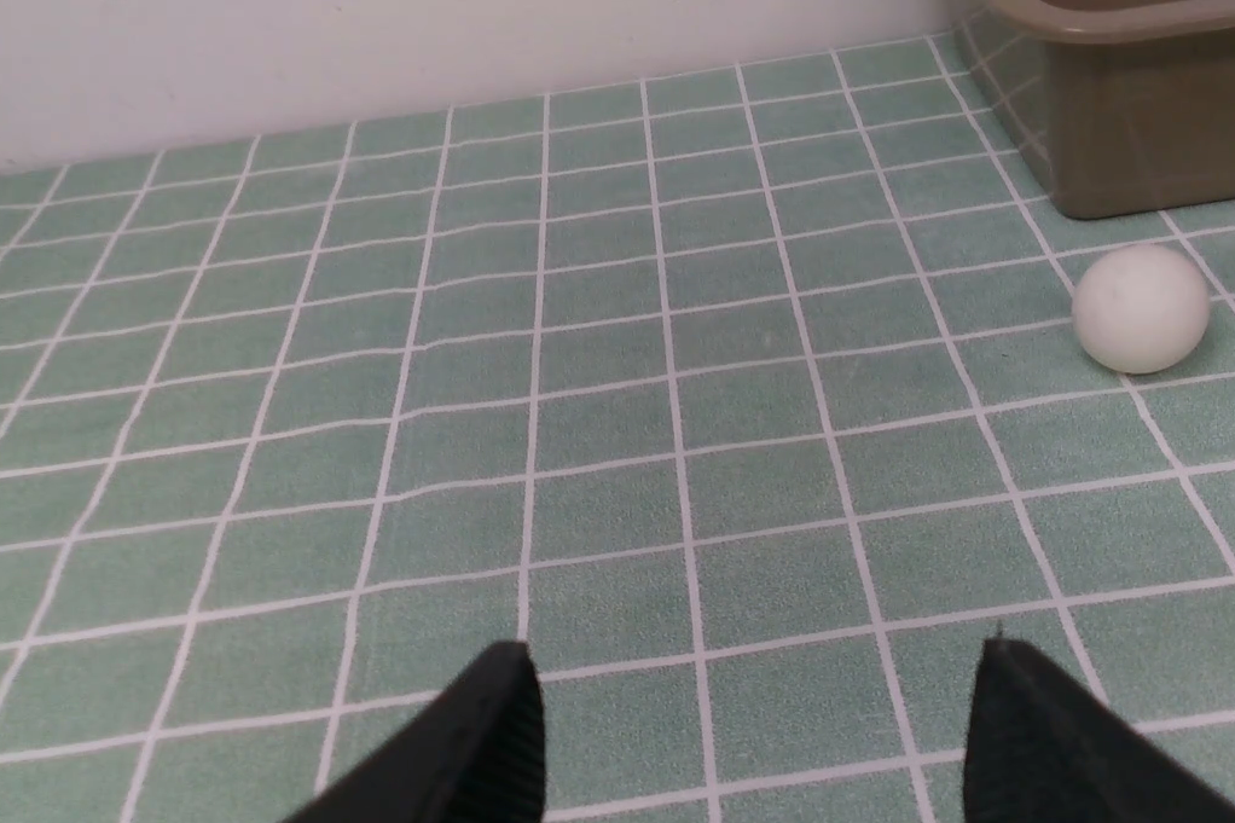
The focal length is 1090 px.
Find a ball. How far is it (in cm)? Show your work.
Pixel: (1143, 296)
Endpoints: (1141, 244), (1141, 374)
Span in the image = 374 - 244 = 130 px
Physical span: about 4.0 cm
Distance = focal length * physical span / span in the image = 1090 * 4.0 / 130 = 33.5 cm
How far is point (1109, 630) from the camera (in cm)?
28.4
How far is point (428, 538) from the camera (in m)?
0.329
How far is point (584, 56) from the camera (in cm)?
54.8
